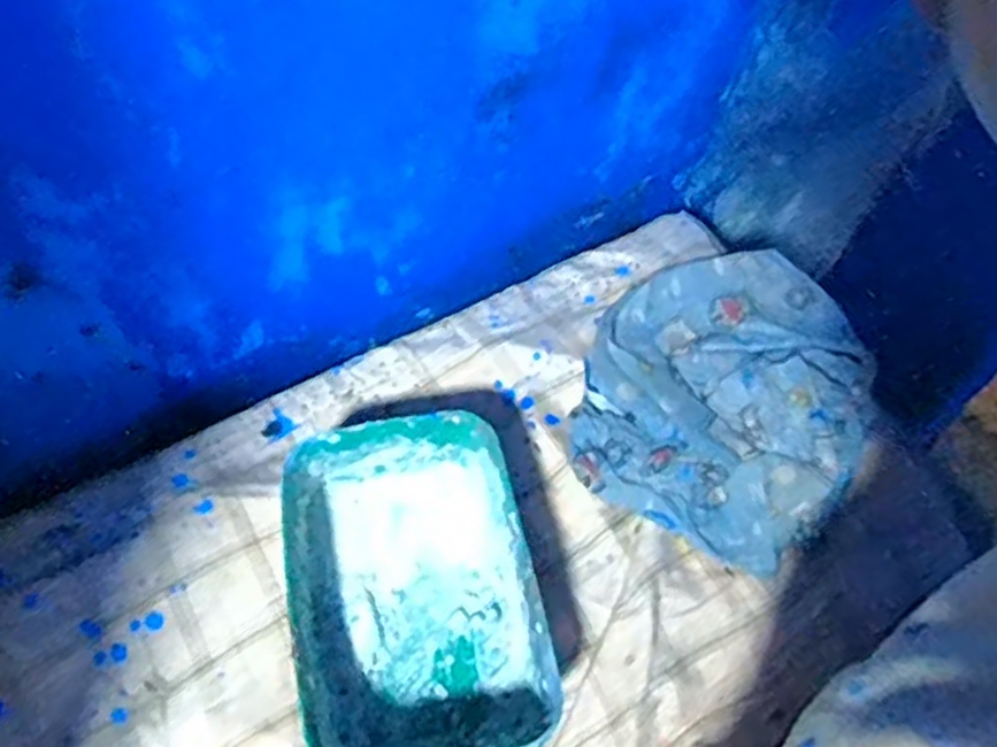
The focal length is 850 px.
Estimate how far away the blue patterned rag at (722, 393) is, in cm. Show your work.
Endpoints: (792, 264), (656, 524)
True span ≈ 21.7 cm
Apparent span = √((792 - 656)² + (524 - 264)²) = 293 px
Depth = focal length · true span / apparent span = 850 · 21.7 / 293 = 63.0 cm
